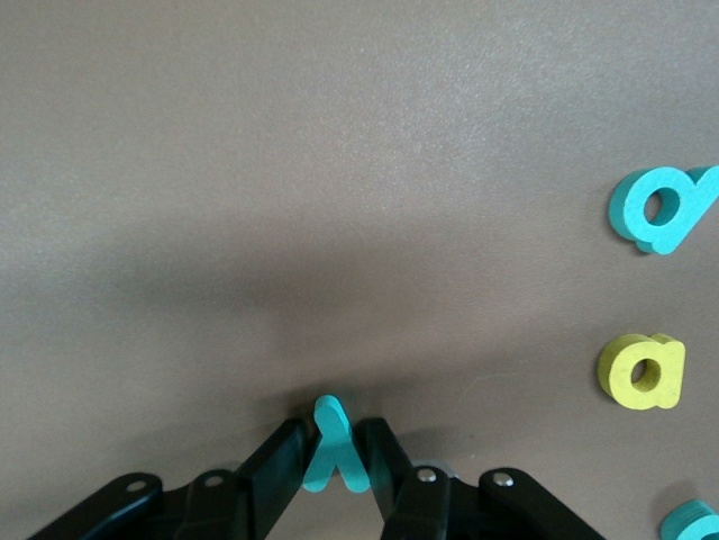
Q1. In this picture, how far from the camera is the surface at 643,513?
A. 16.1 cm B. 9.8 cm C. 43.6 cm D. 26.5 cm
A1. A

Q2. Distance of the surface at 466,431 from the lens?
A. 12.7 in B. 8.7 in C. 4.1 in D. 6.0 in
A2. D

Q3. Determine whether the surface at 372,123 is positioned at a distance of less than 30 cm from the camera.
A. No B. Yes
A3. B

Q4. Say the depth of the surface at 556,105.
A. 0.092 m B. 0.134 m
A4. B

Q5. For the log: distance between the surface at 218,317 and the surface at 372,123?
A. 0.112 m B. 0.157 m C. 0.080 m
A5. C

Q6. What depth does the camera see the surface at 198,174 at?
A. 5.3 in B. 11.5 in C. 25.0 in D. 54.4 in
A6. A

